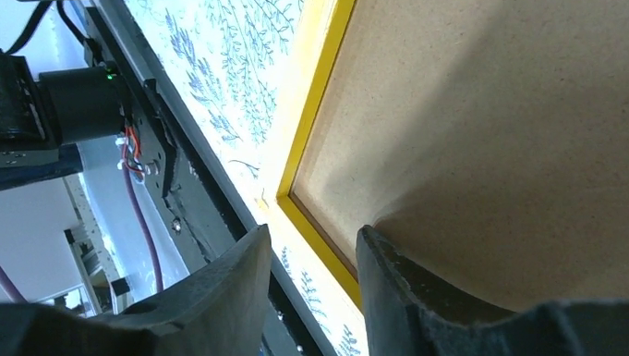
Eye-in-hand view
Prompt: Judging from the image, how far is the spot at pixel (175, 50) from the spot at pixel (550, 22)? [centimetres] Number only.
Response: 24.1

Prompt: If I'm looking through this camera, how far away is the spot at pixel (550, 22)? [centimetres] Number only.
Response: 8.6

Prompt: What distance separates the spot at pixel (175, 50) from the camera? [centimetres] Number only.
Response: 27.1

